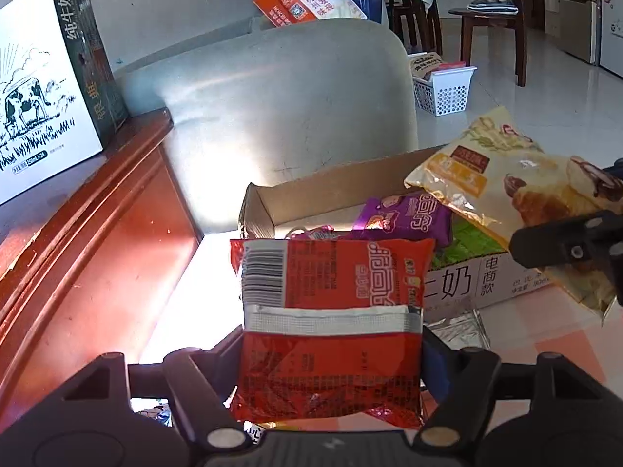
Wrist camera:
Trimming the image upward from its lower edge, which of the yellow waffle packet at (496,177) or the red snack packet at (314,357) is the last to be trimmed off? The yellow waffle packet.
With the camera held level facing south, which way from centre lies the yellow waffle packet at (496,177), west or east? West.
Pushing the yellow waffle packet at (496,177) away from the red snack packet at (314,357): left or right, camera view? Right.
